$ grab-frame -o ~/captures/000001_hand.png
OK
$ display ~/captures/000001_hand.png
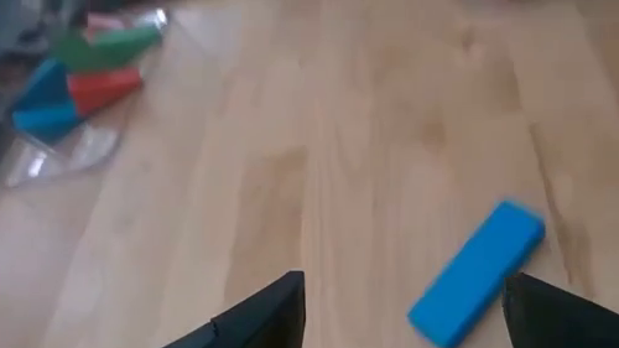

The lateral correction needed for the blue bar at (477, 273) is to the right.
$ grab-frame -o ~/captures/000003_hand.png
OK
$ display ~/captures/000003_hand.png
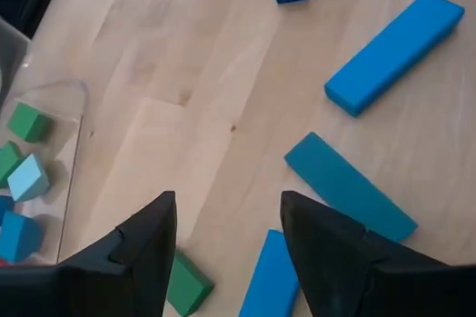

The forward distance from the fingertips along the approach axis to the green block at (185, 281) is 53 millimetres.
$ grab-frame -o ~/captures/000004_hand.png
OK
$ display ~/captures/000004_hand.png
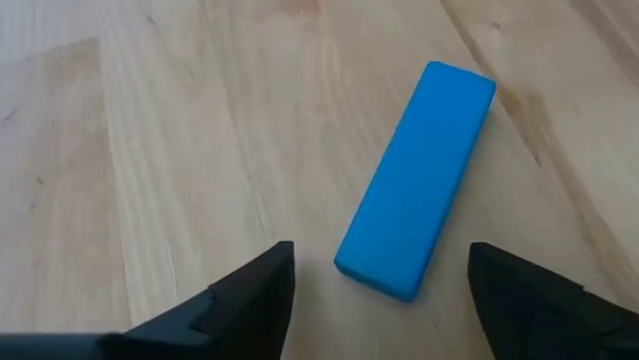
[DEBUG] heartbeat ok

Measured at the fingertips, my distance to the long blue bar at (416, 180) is 26 millimetres.
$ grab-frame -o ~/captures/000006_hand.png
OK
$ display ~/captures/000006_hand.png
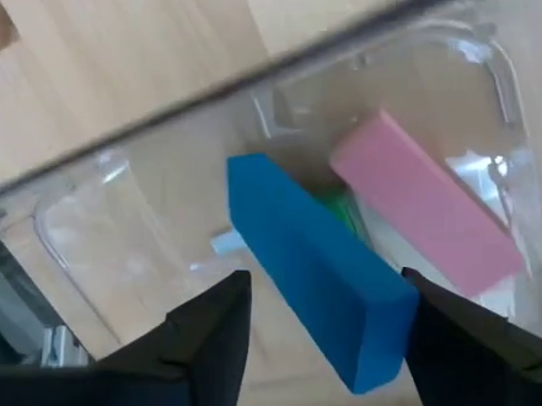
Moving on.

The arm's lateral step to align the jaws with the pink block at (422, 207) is 35 millimetres to the right.
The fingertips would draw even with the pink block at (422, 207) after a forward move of 34 millimetres.
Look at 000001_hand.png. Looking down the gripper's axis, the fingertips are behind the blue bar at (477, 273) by 71 millimetres.
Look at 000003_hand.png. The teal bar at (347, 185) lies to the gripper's right.
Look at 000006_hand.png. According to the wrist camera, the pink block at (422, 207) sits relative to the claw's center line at 10 millimetres up.
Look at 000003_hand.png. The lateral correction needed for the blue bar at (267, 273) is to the right.
